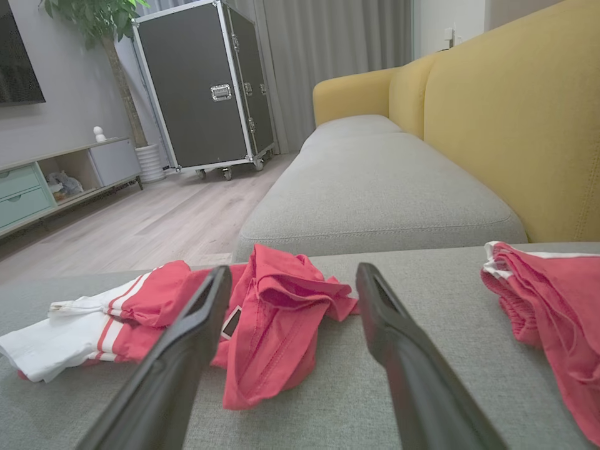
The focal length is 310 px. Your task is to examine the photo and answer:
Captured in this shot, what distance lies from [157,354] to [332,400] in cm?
16.8

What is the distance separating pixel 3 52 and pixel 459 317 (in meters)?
3.04

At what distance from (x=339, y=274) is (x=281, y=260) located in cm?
12.8

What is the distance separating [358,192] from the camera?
691 mm

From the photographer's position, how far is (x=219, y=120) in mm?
2536

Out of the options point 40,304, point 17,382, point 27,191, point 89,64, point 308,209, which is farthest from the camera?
point 89,64

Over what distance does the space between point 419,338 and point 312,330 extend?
0.502 feet

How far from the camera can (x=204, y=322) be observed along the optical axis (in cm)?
7.9

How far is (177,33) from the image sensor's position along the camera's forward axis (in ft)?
7.62

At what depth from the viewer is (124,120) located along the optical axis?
3228 millimetres

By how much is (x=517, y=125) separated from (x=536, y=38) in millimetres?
150

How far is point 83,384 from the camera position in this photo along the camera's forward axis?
0.788 ft

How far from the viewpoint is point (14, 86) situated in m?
2.09

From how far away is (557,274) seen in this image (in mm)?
216

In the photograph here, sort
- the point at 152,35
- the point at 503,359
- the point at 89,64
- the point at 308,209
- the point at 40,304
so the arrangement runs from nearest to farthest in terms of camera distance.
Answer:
1. the point at 503,359
2. the point at 40,304
3. the point at 308,209
4. the point at 152,35
5. the point at 89,64

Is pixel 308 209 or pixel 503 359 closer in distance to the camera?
pixel 503 359

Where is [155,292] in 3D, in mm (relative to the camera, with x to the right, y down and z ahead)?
(-140, 66, 291)

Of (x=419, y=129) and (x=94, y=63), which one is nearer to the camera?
(x=419, y=129)

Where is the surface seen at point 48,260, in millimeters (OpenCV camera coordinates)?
(-1367, 189, 1598)

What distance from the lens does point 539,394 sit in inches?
7.38

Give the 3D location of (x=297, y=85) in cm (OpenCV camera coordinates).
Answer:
(-2.7, -147.4, 340.9)

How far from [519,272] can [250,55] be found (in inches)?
119.58
